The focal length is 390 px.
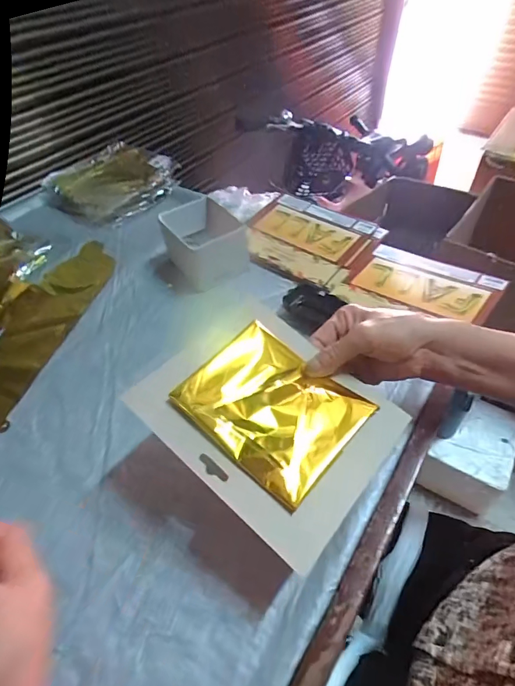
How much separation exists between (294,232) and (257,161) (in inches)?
23.53

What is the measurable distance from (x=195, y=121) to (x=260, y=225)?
859 millimetres

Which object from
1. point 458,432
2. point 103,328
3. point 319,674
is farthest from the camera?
point 458,432

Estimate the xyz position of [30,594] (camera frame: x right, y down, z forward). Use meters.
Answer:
(-0.154, 0.171, 0.263)

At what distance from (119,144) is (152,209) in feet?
0.81

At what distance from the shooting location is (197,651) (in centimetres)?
30.4

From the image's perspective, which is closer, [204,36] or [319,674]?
[319,674]

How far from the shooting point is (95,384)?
0.49 meters

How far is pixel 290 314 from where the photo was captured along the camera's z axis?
1.761ft

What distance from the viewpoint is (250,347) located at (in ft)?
1.16

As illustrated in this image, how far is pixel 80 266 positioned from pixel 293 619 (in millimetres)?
599

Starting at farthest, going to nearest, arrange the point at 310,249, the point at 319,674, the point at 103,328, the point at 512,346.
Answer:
the point at 310,249
the point at 103,328
the point at 512,346
the point at 319,674

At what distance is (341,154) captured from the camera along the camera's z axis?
1208 millimetres

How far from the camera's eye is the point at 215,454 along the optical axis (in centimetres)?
30.7

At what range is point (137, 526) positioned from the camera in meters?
0.37

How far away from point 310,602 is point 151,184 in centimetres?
73.2

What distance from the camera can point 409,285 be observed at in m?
0.55

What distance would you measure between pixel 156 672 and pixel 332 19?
205.2 centimetres

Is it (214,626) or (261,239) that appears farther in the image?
(261,239)

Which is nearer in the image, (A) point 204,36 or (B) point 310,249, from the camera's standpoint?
(B) point 310,249

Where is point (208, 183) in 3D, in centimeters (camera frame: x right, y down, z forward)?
(-15.4, -50.1, 121.3)

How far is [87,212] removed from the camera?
74.4 centimetres

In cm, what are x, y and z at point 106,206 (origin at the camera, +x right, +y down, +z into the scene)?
(-29.1, -26.3, 74.5)
